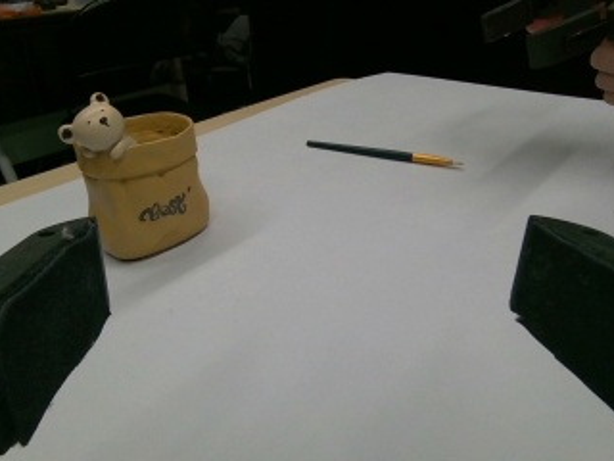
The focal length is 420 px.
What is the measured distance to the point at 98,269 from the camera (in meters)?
0.081

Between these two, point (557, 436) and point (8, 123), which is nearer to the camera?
point (557, 436)

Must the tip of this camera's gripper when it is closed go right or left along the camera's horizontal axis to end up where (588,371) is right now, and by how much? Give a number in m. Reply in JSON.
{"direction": "right", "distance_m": 0.049}

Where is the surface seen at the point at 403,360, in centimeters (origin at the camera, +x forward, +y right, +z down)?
(20.3, 4.6, 6.2)

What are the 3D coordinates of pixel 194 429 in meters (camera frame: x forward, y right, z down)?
(0.173, -0.048, 0.084)

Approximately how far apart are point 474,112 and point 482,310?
13.76 inches

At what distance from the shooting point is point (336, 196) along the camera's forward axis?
343 mm

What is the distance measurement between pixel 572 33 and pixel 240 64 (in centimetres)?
187.4

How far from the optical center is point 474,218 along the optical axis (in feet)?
1.015

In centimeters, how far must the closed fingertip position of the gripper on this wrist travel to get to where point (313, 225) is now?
19.5

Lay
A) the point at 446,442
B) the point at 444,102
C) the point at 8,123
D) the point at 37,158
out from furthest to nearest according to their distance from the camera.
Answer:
the point at 37,158 → the point at 8,123 → the point at 444,102 → the point at 446,442

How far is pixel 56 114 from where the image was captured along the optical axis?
147.5cm

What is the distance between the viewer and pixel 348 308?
0.768 feet

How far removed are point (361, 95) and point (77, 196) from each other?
1.312 ft

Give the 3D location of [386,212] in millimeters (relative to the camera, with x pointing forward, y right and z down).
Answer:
(320, 60, -14)

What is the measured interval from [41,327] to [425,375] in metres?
0.172

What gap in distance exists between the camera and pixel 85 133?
22.0 centimetres

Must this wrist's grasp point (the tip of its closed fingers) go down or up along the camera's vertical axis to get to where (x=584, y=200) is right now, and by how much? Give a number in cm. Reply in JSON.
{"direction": "up", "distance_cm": 2.5}

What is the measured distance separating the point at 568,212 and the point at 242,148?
0.971 feet

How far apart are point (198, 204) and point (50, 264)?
0.226 m

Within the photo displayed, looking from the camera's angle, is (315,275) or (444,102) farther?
(444,102)

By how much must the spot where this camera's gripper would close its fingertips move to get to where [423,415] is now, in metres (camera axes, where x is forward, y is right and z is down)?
(0.066, 0.046, 0.076)

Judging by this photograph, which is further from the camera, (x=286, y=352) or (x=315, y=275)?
(x=315, y=275)

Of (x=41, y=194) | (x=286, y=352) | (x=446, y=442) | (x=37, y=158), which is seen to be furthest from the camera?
(x=37, y=158)

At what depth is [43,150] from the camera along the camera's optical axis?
147.9 cm

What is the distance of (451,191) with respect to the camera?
34.6 cm

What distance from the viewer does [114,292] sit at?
0.813 ft
